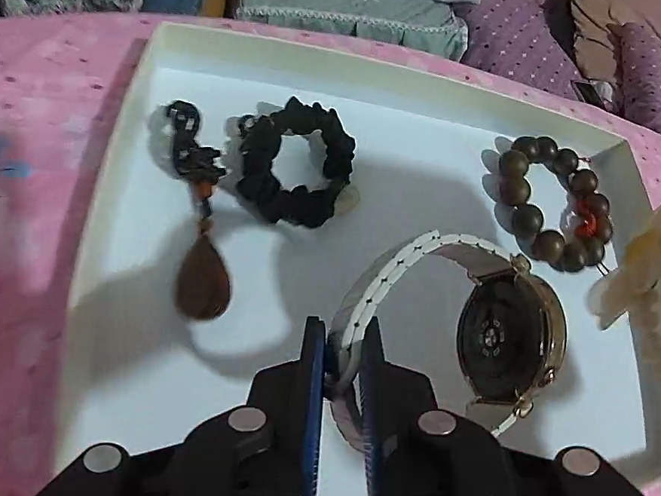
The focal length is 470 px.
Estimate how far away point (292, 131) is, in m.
0.240
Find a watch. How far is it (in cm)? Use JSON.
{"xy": [510, 323], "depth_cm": 13.6}
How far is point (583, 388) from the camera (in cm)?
22.9
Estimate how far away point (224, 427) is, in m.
0.073
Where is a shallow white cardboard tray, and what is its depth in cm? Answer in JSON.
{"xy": [145, 375], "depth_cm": 17.2}
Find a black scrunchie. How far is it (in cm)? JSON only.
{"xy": [309, 208], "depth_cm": 21.8}
